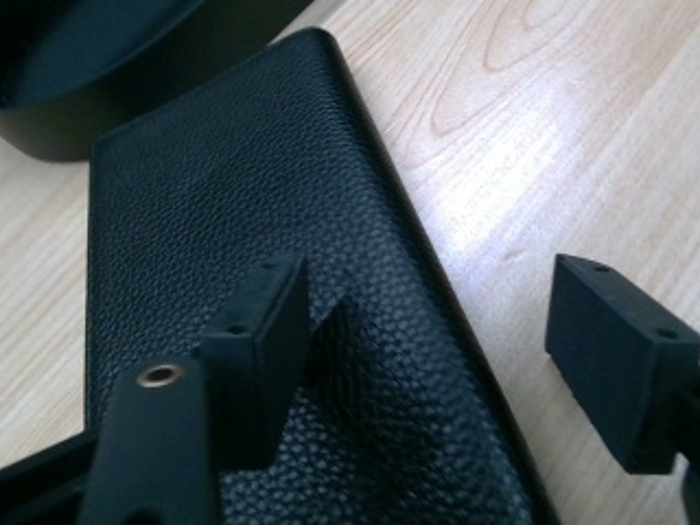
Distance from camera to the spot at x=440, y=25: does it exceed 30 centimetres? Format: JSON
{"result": false}
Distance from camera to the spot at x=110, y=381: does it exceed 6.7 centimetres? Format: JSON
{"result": true}
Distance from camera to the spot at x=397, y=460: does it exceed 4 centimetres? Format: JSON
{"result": true}
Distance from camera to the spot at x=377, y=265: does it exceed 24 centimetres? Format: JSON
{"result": false}
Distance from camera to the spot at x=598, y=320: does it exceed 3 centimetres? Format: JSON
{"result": true}
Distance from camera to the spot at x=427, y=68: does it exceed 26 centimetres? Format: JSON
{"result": false}
